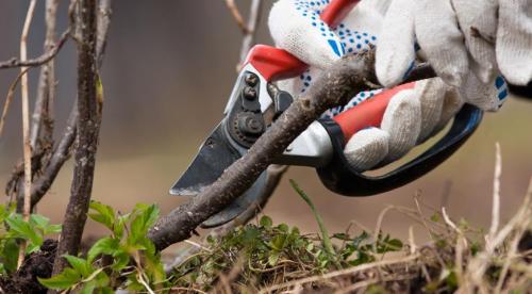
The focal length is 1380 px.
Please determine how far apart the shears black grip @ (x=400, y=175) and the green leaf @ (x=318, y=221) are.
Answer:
around 3.8in
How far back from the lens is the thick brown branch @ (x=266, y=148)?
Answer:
around 32.5in
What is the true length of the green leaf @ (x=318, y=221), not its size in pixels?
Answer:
around 2.4in
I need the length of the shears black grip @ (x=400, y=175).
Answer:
around 4.6in
